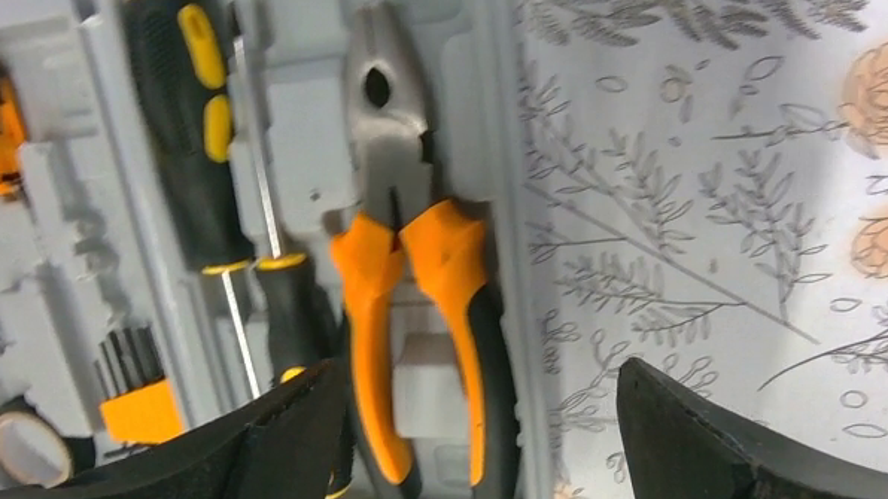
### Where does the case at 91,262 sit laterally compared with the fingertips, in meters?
Estimate: 0.140 meters to the left.

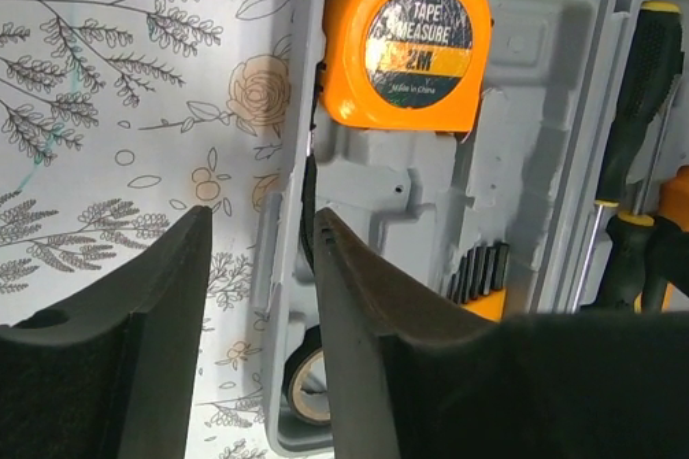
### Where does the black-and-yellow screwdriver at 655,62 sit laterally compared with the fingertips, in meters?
Estimate: 0.154 meters to the right.

